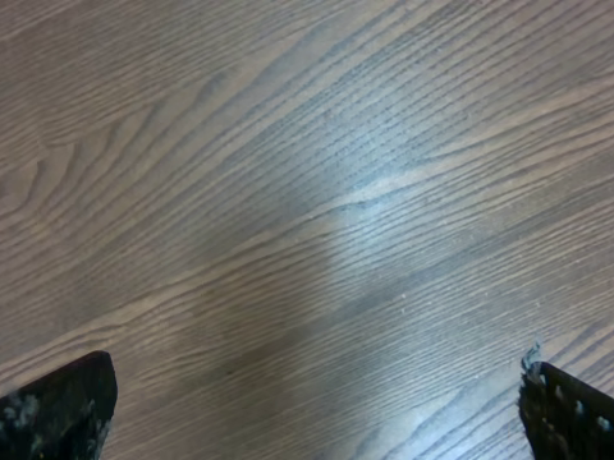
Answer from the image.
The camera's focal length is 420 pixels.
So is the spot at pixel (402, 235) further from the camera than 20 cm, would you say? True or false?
true
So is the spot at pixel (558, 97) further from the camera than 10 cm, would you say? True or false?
true
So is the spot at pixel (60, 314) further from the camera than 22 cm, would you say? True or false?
true
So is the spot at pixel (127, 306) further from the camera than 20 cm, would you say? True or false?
true
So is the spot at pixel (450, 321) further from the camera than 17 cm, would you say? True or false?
true
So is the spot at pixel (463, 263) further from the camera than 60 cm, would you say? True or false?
false
